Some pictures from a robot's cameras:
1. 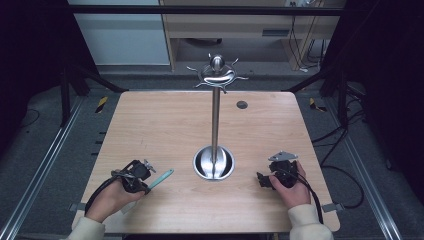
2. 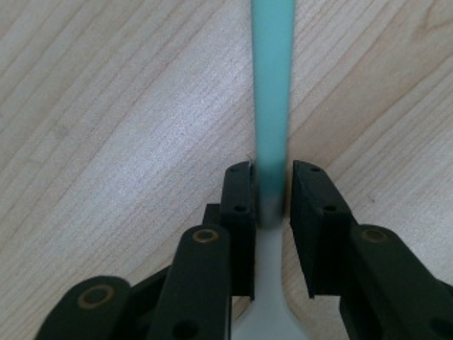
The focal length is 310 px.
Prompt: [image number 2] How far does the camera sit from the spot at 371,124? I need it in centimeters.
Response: 10.7 cm

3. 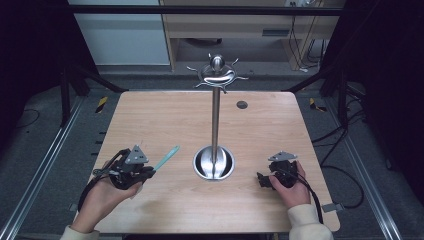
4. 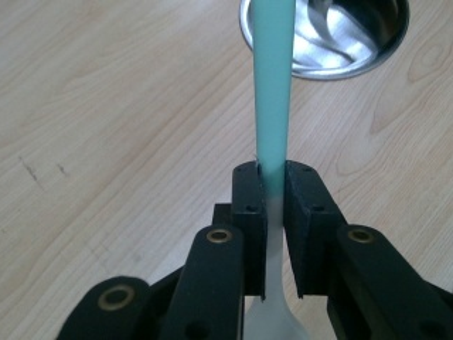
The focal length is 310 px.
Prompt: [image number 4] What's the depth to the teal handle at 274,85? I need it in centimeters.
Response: 8.3 cm

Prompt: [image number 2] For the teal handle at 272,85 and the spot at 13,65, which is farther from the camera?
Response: the spot at 13,65

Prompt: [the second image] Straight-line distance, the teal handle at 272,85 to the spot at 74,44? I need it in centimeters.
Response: 7.6 cm

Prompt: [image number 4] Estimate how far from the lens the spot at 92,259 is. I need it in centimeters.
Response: 23.2 cm

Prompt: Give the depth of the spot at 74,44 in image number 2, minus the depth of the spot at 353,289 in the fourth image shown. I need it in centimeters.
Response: 5.3 cm

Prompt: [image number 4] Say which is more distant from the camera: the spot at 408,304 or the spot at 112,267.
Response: the spot at 112,267

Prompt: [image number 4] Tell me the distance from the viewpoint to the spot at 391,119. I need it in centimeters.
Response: 23.1 cm

